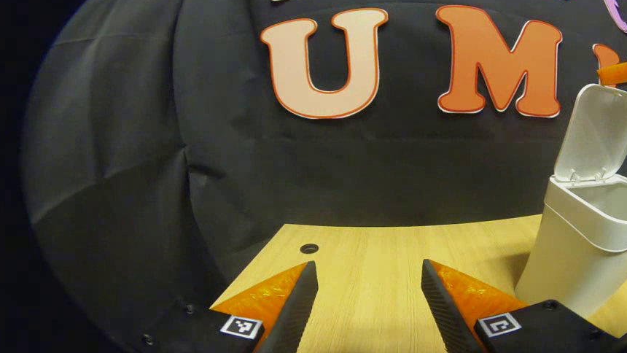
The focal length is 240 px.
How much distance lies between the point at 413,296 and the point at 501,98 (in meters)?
0.53

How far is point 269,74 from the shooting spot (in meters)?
0.52

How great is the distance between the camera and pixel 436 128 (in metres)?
0.46

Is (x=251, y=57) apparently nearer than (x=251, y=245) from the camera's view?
Yes

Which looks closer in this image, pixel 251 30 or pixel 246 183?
pixel 251 30

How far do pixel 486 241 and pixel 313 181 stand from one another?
0.49 m

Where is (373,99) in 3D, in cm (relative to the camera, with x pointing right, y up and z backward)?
(12.7, 19.3, -47.4)

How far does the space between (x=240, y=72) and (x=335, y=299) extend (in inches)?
24.38

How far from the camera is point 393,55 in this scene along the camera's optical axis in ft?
1.37

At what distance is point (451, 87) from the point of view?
40.8 cm

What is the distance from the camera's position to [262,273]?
20.14 inches

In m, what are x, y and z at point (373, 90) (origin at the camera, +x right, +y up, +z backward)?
(0.124, 0.214, -0.462)

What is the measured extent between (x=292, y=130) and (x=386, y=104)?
0.23 m

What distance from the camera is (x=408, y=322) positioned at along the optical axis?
0.30m

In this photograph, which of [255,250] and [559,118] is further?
[255,250]

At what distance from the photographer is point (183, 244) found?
0.52 m

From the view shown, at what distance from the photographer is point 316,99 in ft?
1.67

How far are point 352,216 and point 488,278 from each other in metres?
0.39

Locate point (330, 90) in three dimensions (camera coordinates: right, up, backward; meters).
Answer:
(0.032, 0.217, -0.491)

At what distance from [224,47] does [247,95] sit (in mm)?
164

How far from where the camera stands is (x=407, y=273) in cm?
43.1
